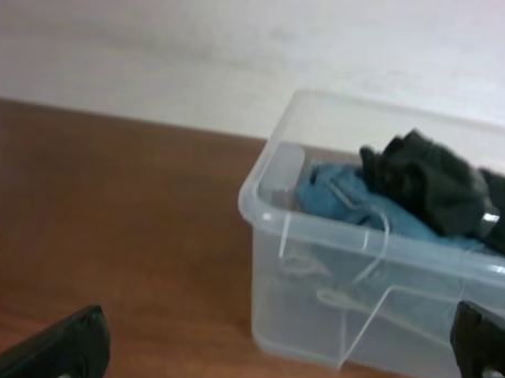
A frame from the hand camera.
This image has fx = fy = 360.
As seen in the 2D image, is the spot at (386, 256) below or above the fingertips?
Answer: The spot at (386, 256) appears above the fingertips in the 2D image.
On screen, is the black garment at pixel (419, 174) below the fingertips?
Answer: No.
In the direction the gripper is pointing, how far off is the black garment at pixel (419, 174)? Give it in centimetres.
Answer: The black garment at pixel (419, 174): 16.0 centimetres.
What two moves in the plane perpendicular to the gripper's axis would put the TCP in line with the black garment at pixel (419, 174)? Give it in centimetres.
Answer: Go 9.6 centimetres right and 2.2 centimetres down.
